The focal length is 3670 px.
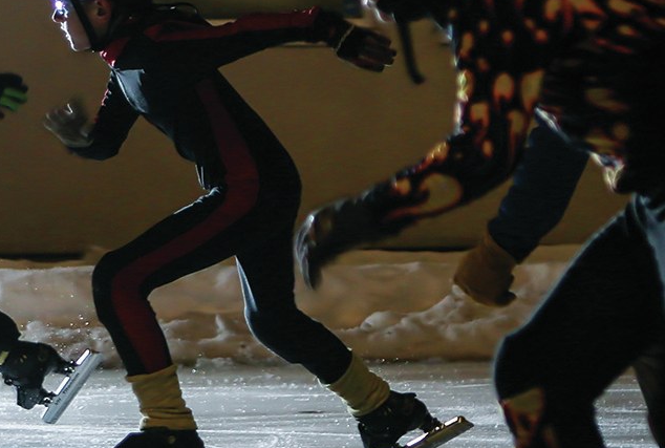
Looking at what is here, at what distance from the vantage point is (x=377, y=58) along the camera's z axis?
10077 millimetres

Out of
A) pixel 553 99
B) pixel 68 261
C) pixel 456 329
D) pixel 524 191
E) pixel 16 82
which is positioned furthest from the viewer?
pixel 68 261

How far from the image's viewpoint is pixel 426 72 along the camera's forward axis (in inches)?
1057

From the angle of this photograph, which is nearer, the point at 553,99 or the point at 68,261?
the point at 553,99

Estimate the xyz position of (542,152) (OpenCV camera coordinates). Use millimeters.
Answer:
(576, -195, 10078)

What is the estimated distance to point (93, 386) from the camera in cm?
1776

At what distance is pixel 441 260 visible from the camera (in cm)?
2446

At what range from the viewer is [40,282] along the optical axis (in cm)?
2239

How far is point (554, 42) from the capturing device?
5481 millimetres

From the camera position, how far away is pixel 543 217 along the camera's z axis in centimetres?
960

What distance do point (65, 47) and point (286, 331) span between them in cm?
1546

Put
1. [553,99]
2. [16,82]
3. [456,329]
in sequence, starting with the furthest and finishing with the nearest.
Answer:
1. [456,329]
2. [16,82]
3. [553,99]

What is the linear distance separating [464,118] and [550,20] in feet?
0.64

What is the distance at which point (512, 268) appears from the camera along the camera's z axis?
6742 millimetres

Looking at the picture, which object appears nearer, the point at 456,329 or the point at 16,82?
the point at 16,82

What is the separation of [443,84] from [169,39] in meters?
16.0

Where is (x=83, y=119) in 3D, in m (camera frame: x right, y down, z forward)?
(-0.76, -0.32, 11.19)

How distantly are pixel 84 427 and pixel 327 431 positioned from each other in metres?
1.06

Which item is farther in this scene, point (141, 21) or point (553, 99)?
point (141, 21)

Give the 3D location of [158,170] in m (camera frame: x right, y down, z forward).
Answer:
(-1.26, -0.39, 26.66)

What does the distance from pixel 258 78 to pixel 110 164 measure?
1247 mm

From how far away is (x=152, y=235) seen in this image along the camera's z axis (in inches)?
435

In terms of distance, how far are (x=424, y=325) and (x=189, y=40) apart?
9212 mm
